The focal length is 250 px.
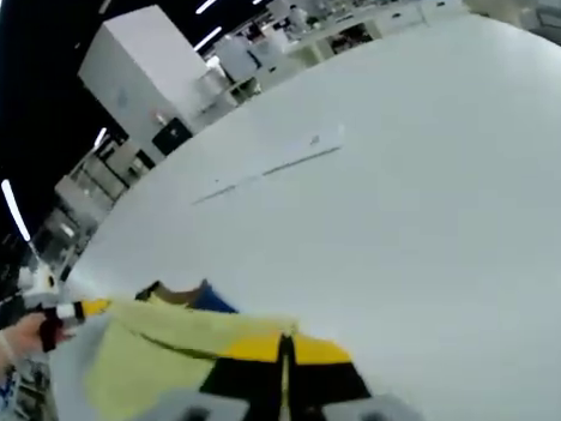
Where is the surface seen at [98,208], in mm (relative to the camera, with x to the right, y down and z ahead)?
(-4330, -81, 4884)

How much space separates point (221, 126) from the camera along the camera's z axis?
33.10 inches

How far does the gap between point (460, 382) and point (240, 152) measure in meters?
0.487

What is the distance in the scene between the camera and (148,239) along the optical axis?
0.480 metres

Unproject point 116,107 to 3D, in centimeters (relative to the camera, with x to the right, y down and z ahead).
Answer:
(-215.4, -137.2, 261.0)

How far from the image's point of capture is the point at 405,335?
116mm

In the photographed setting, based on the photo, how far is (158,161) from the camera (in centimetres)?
316.7

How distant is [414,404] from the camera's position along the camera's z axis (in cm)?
8.4

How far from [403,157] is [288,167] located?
0.155m

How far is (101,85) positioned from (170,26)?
1201 mm

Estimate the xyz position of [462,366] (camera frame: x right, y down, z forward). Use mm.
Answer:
(91, 78, 83)

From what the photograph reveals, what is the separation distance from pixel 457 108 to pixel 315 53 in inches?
110.96

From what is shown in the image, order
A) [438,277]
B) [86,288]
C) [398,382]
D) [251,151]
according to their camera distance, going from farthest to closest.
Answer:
1. [86,288]
2. [251,151]
3. [438,277]
4. [398,382]

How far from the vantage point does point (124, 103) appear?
255.0cm

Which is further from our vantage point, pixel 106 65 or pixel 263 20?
pixel 263 20

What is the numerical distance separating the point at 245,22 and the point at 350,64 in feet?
20.678

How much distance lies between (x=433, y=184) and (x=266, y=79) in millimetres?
2310

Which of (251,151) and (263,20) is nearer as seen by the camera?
(251,151)

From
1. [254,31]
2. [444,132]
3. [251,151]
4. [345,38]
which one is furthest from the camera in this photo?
[254,31]

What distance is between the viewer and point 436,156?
0.626 ft

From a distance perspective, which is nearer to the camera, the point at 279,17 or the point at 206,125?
the point at 206,125

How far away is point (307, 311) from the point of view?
0.166m

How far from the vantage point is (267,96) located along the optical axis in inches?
29.53
